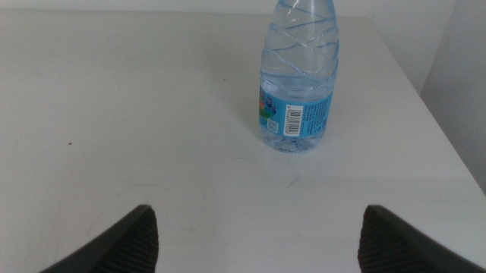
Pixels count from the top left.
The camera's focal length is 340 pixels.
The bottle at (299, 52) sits 16.7 centimeters from the gripper's fingertips.
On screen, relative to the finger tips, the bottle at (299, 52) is higher.
